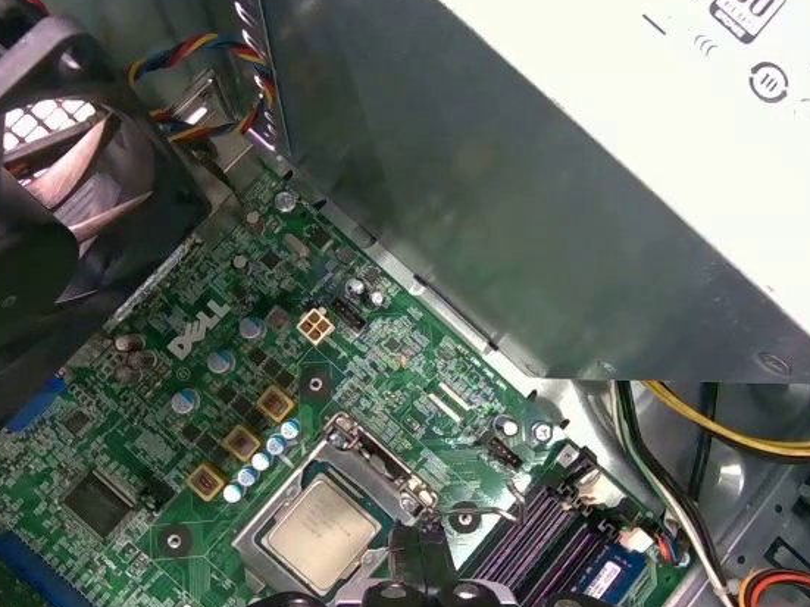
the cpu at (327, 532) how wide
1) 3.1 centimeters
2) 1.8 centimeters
1)
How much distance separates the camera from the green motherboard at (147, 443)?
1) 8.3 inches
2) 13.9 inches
1)
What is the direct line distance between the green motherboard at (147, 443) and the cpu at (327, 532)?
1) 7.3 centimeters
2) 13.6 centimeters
1)
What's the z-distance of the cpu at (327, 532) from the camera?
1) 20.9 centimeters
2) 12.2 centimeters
1)
